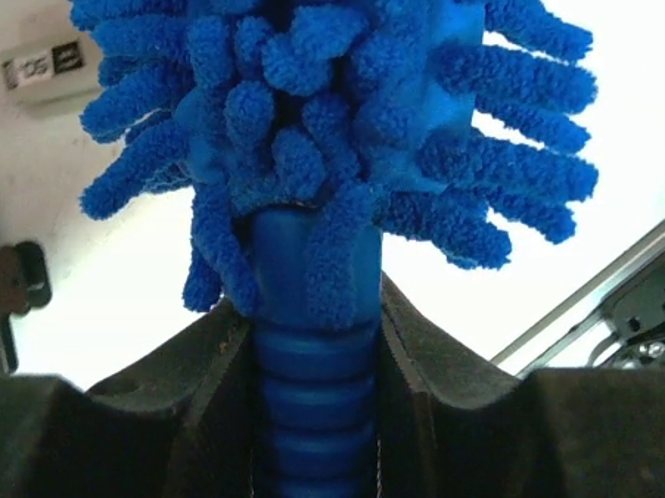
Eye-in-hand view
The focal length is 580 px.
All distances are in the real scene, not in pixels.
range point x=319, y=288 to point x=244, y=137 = 2.8 centimeters
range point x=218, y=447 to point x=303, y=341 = 3.1 centimeters
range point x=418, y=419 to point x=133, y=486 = 3.2 centimeters
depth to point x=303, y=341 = 10.1 centimeters
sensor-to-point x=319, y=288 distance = 9.8 centimeters
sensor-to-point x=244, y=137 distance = 9.1 centimeters
